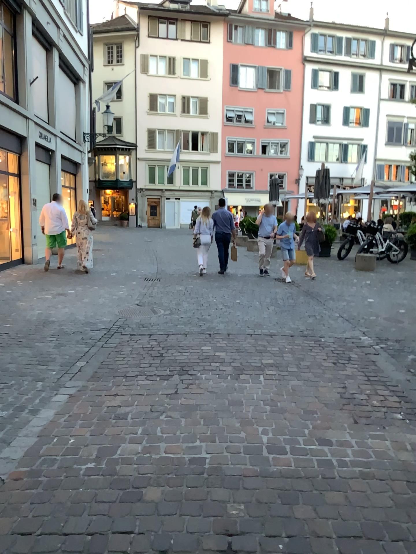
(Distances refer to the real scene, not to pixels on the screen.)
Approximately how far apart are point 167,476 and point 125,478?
210 mm

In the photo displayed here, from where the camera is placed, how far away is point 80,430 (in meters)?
2.88

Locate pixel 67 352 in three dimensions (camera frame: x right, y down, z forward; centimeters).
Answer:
(-138, 81, 450)

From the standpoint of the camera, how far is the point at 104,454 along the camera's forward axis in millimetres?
2582

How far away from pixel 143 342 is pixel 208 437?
2.28 m

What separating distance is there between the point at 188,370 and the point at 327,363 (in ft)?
4.22

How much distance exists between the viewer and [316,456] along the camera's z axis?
2.53 m

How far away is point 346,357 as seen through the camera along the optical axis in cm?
442

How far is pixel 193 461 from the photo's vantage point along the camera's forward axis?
248 cm

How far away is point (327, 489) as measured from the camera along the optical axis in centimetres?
223

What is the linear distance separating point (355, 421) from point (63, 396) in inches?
82.9

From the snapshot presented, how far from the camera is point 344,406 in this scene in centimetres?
322

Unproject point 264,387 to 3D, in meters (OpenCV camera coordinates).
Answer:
(0.45, 0.92, 3.59)

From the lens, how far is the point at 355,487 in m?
2.25

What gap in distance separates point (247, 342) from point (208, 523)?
2937mm

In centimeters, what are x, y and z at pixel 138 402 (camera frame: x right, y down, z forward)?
(-50, 95, 331)

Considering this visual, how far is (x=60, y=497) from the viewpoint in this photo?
2.19m
